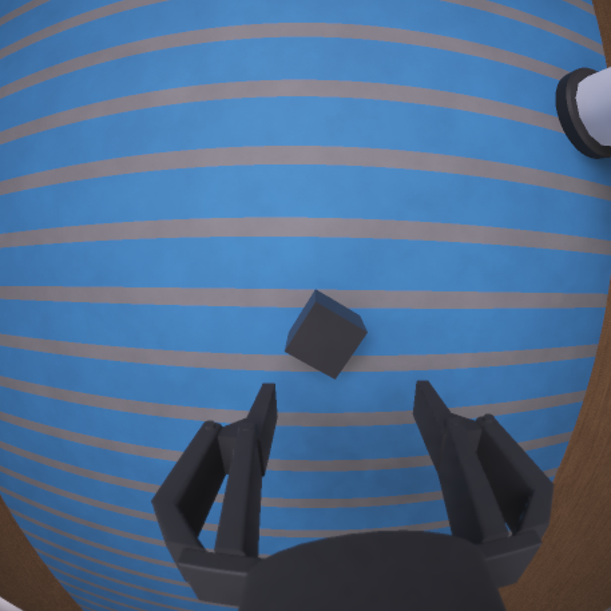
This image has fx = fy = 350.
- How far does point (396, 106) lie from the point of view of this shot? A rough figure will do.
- 23 cm.
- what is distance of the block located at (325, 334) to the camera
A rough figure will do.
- 23 cm.
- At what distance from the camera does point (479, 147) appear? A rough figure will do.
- 24 cm.
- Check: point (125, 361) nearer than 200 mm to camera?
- No.
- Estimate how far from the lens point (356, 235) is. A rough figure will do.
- 26 cm.
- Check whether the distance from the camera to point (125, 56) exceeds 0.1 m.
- Yes.
